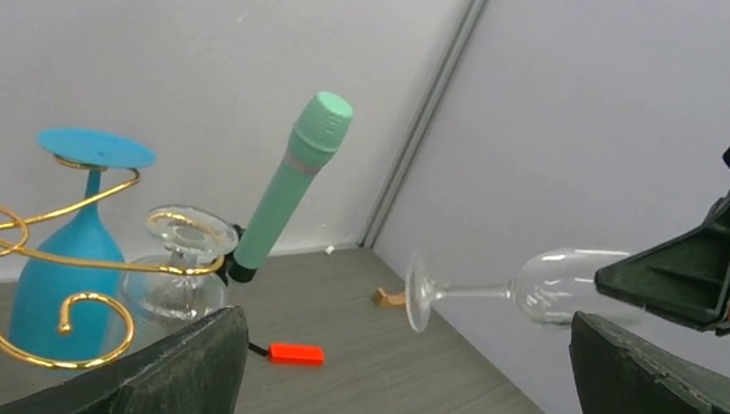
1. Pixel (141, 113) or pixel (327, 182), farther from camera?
pixel (327, 182)
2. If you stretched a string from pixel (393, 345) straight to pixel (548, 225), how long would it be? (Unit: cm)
32.8 cm
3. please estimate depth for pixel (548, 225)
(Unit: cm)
92.7 cm
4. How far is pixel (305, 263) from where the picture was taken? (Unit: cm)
103.2 cm
